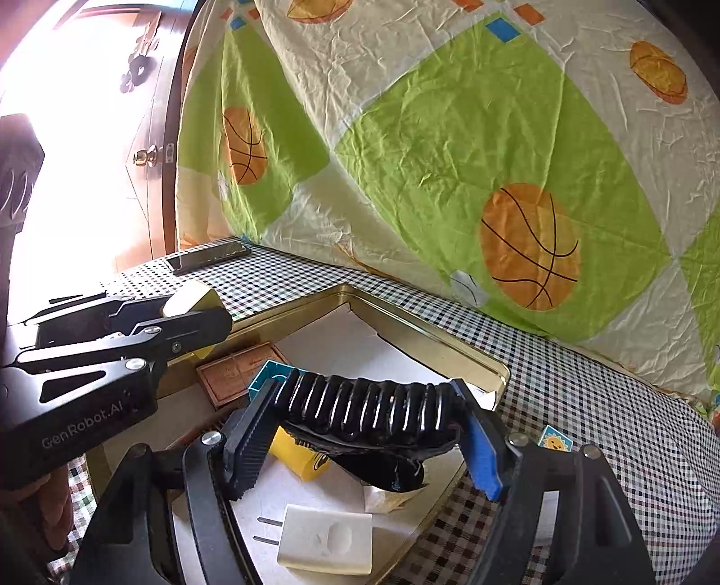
Given the yellow brick at column 299, row 459 and the tray at column 432, row 335, the farther one from the lens is the tray.
The range from the camera to the black ribbed hair clip at column 365, row 407 is 9.3 cm.
The depth gap between the white plug adapter at column 326, row 538 and the farther spot at pixel column 529, row 304 is 22.9 cm.
